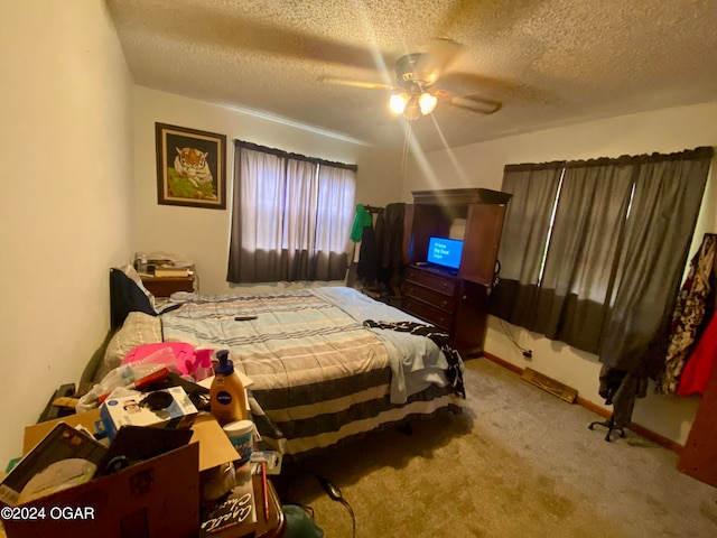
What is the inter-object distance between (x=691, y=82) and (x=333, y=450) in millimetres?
3049

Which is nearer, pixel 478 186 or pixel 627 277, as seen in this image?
pixel 627 277

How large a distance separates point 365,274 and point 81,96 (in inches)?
127

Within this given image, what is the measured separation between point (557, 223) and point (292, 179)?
280 centimetres

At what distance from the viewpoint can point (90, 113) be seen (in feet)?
4.38

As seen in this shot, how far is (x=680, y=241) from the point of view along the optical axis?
2.03 meters

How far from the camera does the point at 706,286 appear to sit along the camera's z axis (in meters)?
1.92

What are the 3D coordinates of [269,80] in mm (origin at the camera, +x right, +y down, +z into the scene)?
(-699, -1481, 2309)

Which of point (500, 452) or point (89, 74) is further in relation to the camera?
point (500, 452)

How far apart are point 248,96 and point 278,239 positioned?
1.48m

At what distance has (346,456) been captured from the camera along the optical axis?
181cm

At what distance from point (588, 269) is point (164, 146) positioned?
160 inches

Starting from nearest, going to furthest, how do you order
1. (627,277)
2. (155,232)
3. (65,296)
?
1. (65,296)
2. (627,277)
3. (155,232)

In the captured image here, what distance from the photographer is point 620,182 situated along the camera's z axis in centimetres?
237

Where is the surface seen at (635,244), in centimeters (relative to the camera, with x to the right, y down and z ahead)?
(210, -18, 222)

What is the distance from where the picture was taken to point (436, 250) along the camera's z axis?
369cm

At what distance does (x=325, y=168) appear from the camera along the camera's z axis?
12.1ft

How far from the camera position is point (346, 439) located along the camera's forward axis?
5.48 feet

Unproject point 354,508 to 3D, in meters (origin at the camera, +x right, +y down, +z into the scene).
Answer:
(-0.02, 1.22, 1.50)

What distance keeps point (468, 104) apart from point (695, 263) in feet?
6.09

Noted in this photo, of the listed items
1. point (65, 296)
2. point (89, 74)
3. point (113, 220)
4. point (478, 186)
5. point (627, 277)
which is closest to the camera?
point (65, 296)

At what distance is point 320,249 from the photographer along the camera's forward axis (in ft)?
12.5

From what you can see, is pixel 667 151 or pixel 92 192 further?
pixel 667 151
